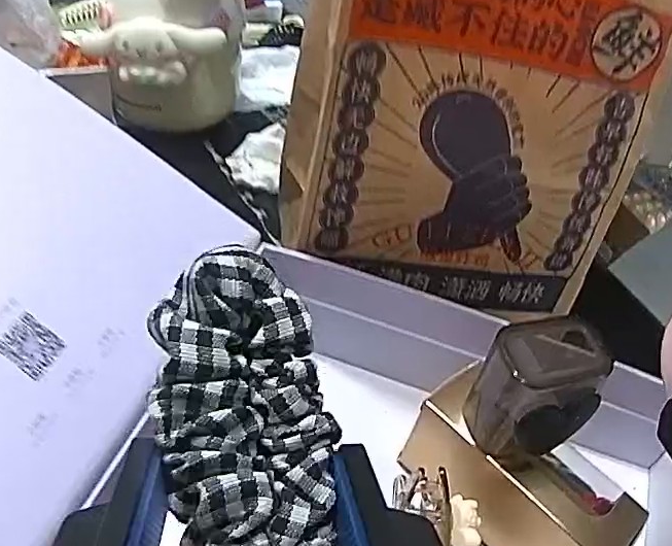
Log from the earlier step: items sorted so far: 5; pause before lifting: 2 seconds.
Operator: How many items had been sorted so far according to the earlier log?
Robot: The log says 5 items had been sorted so far.
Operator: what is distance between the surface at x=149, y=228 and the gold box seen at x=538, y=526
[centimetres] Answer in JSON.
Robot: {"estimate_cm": 19.2}
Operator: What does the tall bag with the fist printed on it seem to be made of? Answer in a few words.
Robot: Brown kraft paper
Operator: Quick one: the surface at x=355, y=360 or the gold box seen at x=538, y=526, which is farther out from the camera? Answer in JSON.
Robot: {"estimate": "surface at x=355, y=360"}
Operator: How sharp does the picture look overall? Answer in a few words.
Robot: Somewhat soft and grainy
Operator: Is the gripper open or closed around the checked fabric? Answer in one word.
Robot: Closed
